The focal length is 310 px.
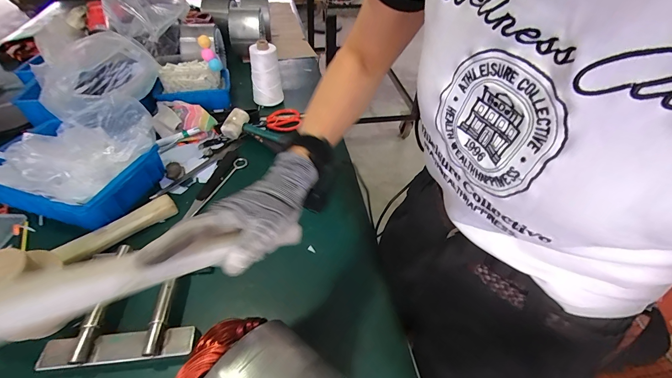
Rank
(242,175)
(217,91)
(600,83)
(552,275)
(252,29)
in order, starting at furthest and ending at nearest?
(252,29) → (217,91) → (242,175) → (552,275) → (600,83)

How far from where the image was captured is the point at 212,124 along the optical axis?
2.562ft

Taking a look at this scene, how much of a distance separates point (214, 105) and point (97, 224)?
431 mm

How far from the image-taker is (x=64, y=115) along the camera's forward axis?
58.3cm

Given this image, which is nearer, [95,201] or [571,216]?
[571,216]

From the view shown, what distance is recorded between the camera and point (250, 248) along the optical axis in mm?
261

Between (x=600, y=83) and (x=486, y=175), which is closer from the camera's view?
(x=600, y=83)

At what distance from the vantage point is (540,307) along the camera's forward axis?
0.30 meters

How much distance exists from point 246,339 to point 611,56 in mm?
354

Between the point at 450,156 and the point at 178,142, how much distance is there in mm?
698

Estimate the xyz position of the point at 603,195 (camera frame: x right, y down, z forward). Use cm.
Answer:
(13.7, 0.3, 15.7)

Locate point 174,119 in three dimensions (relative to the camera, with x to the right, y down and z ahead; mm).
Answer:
(-399, -172, 755)

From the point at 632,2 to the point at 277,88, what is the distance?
2.675ft

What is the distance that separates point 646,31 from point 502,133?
0.266 ft

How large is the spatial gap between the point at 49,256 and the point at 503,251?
601 mm

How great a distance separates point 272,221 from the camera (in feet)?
0.91

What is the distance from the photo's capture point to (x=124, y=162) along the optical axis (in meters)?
0.57

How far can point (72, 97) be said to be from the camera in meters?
0.65

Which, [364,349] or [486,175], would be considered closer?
[486,175]

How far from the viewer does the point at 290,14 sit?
160.5 centimetres

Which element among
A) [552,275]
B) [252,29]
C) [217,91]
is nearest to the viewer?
[552,275]

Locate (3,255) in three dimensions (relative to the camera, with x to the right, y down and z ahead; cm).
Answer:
(-43.3, 8.6, 39.8)

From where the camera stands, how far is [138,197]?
2.016 ft
